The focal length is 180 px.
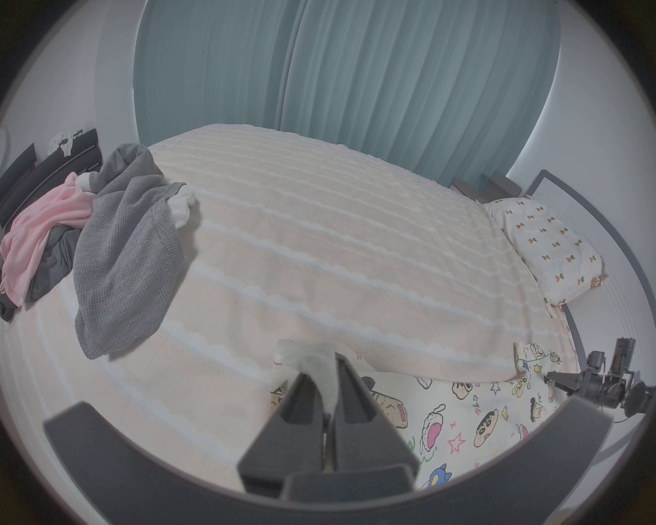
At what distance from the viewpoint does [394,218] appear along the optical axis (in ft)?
1.27

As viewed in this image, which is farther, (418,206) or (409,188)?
(409,188)

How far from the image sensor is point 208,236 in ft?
0.76

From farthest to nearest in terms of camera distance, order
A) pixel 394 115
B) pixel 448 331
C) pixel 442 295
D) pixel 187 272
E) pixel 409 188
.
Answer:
pixel 394 115 > pixel 409 188 > pixel 442 295 > pixel 448 331 > pixel 187 272

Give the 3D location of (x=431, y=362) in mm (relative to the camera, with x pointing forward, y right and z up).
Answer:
(177, 126, -120)

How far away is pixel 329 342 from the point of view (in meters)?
0.17

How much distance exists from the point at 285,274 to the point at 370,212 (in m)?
0.25

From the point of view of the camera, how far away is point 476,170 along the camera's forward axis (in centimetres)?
101.6

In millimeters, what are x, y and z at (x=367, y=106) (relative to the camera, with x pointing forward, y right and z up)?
(844, 244, 950)

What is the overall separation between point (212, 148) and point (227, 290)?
58.3cm

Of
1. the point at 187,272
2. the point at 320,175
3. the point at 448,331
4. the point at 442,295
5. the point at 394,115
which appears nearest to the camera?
the point at 187,272

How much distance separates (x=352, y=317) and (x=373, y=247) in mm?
141

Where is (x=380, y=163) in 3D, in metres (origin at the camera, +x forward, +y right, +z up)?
(0.720, 0.244, 0.446)

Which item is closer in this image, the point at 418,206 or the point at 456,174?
the point at 418,206

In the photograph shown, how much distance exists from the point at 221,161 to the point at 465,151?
1.47m

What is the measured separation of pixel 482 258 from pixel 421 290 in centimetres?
31.5

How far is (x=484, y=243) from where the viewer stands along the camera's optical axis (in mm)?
457

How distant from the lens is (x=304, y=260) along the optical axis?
0.796 feet

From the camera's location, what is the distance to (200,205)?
27.2cm

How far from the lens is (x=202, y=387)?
4.58 inches

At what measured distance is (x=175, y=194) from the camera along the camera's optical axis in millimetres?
223

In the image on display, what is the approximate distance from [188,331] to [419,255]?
14.41 inches

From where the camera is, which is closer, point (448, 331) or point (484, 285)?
point (448, 331)
